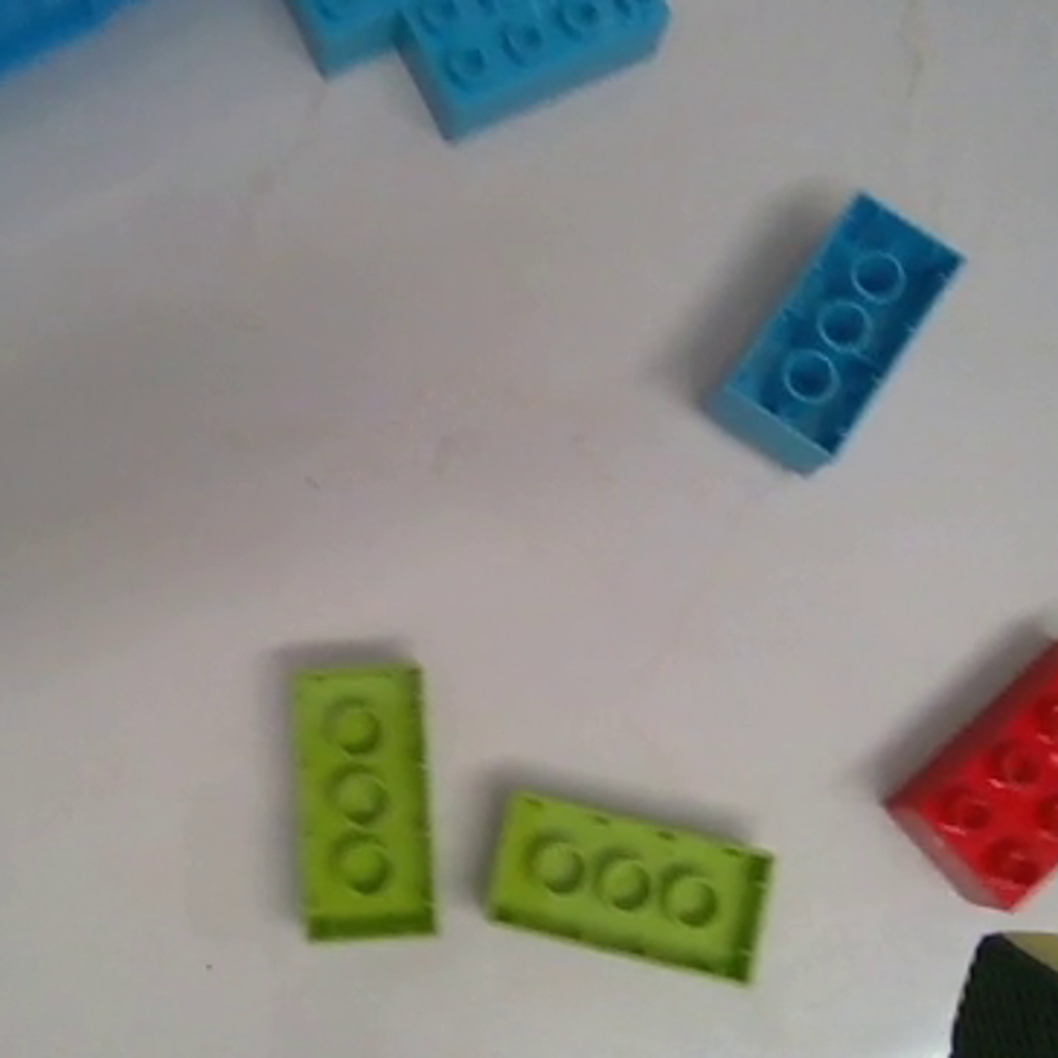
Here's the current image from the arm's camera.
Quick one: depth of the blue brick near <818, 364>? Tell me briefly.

Depth: 10.9 inches.

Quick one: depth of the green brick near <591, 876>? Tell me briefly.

Depth: 10.6 inches.

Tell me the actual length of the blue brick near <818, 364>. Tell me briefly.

About 2.6 inches, I think.

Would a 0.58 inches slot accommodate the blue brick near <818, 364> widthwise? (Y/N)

N.

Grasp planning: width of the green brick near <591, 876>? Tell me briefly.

1.3 inches wide.

